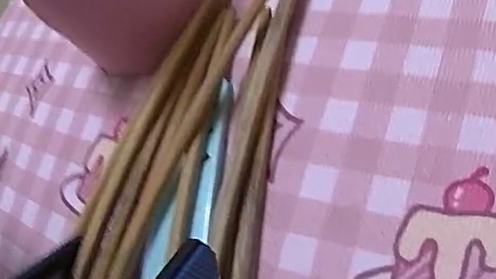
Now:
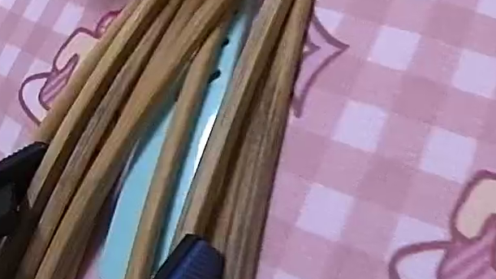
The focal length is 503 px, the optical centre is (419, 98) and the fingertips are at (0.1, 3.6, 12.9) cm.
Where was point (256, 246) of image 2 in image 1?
out of view
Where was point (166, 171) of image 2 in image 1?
[177, 238]
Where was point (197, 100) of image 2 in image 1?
[195, 180]
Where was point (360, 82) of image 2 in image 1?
[316, 148]
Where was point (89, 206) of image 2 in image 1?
[123, 274]
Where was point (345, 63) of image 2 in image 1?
[303, 134]
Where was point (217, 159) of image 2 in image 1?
[224, 226]
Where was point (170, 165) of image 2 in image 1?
[180, 234]
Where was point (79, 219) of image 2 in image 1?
out of view
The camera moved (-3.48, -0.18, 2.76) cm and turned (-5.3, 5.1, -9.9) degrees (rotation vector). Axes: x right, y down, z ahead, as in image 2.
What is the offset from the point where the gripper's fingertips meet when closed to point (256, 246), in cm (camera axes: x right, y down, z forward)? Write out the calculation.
In image 1: out of view, so can't triangulate
Depth ~ 11.8 cm
Right of the camera ~ -4.1 cm
Down from the camera ~ 3.7 cm
Offset = (right, down, depth) - fingertips = (-4.1, 3.7, 11.8) - (0.1, 3.6, 12.9) = (-4.2, 0.1, -1.1) cm
Between the fingers? maybe
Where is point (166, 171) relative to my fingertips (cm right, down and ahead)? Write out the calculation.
In image 1: (177, 238)
Lens distortion: too large to triangulate
Depth ~ 11.8 cm
Right of the camera ~ -6.6 cm
Down from the camera ~ 1.9 cm
Offset = (right, down, depth) - fingertips = (-6.6, 1.9, 11.8) - (0.1, 3.6, 12.9) = (-6.7, -1.7, -1.1) cm
Between the fingers? no
